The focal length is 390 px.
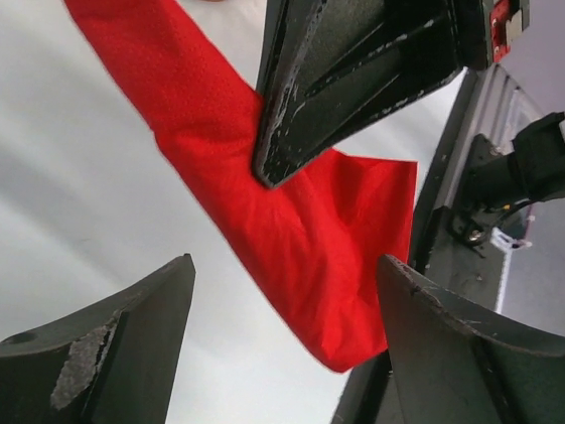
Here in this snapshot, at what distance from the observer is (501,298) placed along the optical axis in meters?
0.50

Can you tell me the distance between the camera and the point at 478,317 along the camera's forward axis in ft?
0.29

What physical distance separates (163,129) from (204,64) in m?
0.02

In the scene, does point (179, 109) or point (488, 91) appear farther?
point (488, 91)

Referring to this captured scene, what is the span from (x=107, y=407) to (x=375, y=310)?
139 mm

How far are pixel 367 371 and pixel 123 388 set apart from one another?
0.33 m

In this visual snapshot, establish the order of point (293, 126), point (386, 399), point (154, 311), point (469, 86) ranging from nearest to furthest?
1. point (154, 311)
2. point (293, 126)
3. point (386, 399)
4. point (469, 86)

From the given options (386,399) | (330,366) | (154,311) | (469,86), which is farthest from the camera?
(469,86)

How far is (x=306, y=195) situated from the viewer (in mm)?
164

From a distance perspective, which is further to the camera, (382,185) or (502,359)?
(382,185)

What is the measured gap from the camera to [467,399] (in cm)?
7.4

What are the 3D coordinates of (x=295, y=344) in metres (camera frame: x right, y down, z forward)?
(0.012, 0.118, 0.346)

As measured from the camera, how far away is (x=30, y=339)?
0.239ft

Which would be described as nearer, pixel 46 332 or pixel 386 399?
pixel 46 332

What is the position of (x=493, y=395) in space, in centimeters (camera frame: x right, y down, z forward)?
(3.6, 3.1, 6.5)

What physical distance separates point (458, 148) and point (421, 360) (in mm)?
534

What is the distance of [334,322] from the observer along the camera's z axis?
0.596 ft

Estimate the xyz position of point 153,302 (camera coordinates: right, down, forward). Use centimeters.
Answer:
(-3.5, 2.5, 10.7)

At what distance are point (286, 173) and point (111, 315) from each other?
79 mm

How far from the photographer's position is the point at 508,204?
0.50 metres

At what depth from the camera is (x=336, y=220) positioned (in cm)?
18.8

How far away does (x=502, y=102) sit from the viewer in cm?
67.0

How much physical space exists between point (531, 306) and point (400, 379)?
1.678 ft
